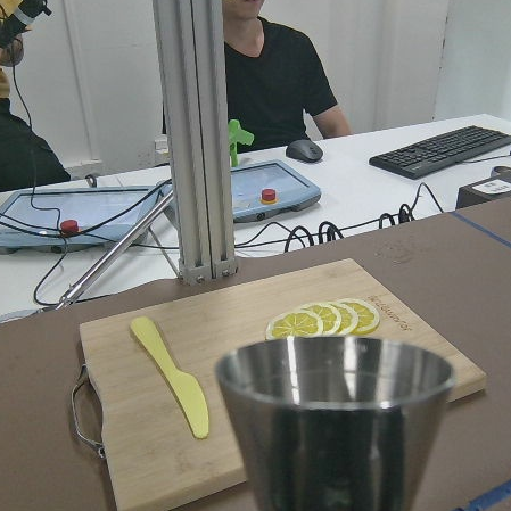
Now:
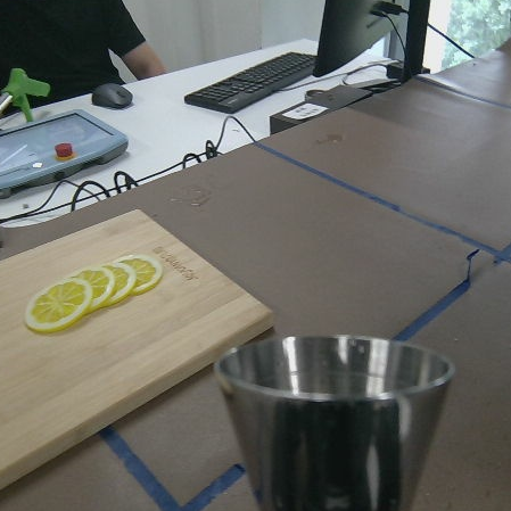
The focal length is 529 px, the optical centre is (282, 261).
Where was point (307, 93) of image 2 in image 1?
[495, 169]
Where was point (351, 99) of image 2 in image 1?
out of view
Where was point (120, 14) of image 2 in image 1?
[319, 79]
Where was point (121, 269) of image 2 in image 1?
[344, 309]
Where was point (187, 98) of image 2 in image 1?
[372, 160]
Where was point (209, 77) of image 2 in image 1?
[393, 143]
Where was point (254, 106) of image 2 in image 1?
[436, 175]
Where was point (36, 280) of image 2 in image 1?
[271, 306]
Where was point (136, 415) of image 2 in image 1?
hidden
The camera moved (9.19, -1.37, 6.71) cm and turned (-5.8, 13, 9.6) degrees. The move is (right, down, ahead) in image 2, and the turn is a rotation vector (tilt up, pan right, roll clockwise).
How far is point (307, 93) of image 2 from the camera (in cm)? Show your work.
Same point in image 1: (495, 169)
Lens distortion: small
Without the rotation = (495, 169) rotated by (5.8, -13, -9.6) degrees = (347, 96)
Disparity in x = 347 − 307 = 40 px
Pixels from centre = 347 − 282 = 65 px
Depth = (focal length × move right − pixels from centre × move ahead) ÷ disparity = (529 × 9.19 − 65 × 6.71) ÷ 40 = (4861.51 − 436.15) ÷ 40 = 4425.36 ÷ 40 = 110.6 cm
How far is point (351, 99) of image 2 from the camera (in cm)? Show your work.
Same point in image 1: out of view, so can't triangulate
Depth by eye ≈ 102.3 cm
